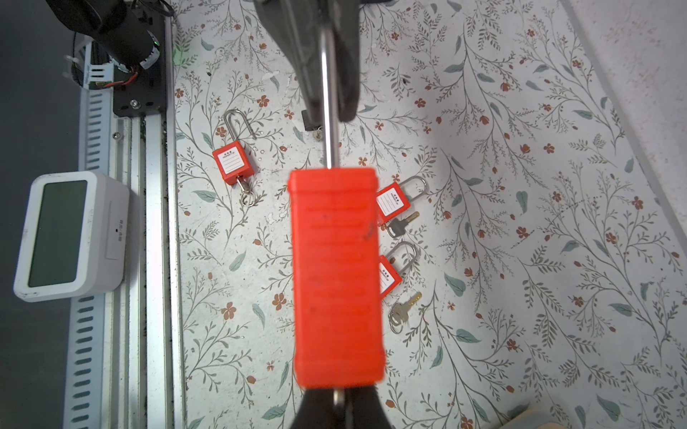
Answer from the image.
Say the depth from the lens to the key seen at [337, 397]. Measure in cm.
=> 6.2 centimetres
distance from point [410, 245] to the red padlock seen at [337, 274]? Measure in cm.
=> 28.7 centimetres
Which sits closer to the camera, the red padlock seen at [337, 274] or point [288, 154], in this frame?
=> The red padlock seen at [337, 274]
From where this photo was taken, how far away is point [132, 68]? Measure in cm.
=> 36.0 centimetres
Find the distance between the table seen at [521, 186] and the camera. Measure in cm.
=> 36.3 centimetres
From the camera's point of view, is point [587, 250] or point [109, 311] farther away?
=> Point [587, 250]
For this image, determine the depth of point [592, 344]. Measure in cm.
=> 31.5 centimetres
